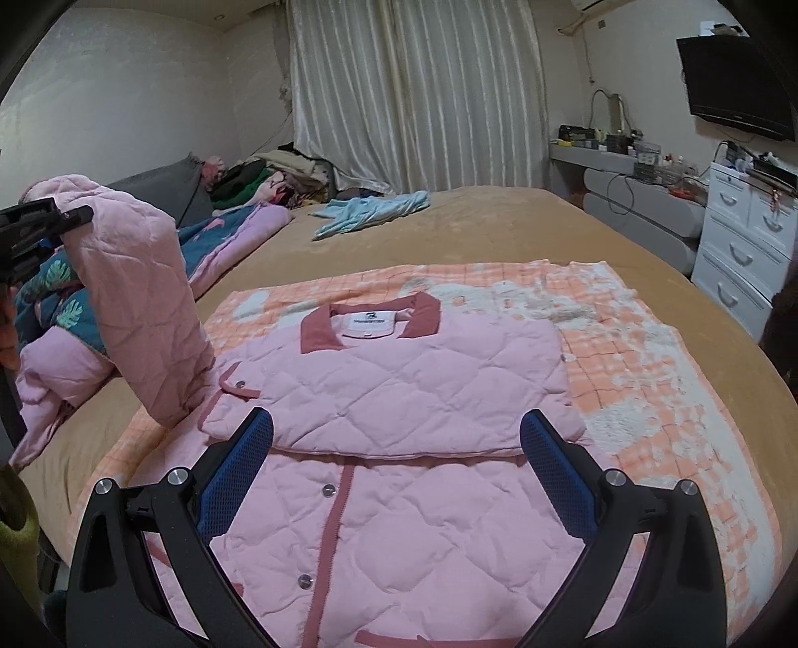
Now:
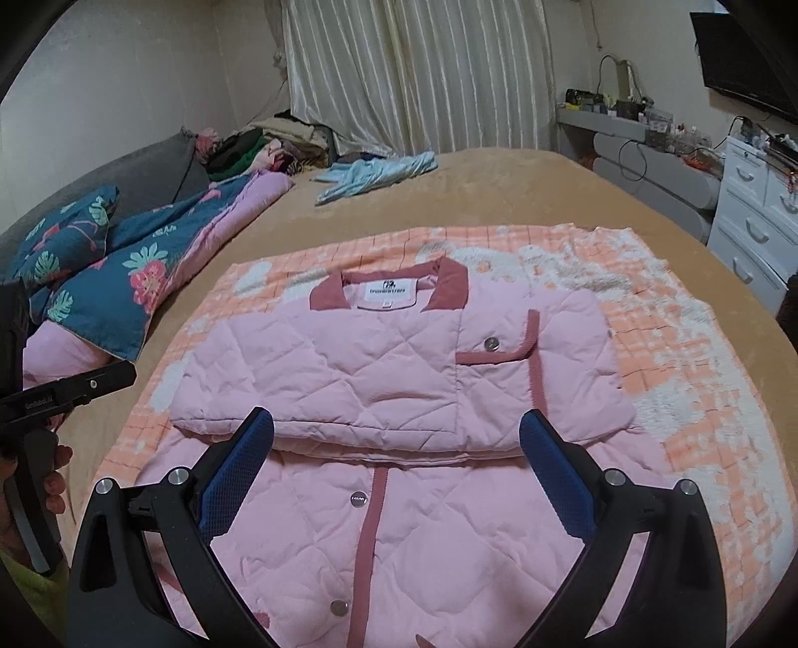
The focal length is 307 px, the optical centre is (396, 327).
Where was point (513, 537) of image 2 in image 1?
[459, 528]
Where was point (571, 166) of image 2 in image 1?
[557, 204]
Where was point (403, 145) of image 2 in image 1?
[400, 182]
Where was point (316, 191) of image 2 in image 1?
[314, 226]
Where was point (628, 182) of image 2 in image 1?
[616, 216]
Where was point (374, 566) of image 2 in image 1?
[337, 546]
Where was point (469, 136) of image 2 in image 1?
[464, 174]
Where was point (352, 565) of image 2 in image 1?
[319, 543]
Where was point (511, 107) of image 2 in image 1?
[505, 145]
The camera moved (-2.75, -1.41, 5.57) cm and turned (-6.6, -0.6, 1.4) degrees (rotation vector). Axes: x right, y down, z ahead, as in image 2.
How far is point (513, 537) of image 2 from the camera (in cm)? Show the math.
In image 1: (459, 528)
Lens distortion: too large to triangulate
Depth by eye ≈ 17.6 cm
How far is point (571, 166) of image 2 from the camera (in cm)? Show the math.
In image 1: (557, 204)
Lens distortion: too large to triangulate
Depth by eye ≈ 102.6 cm
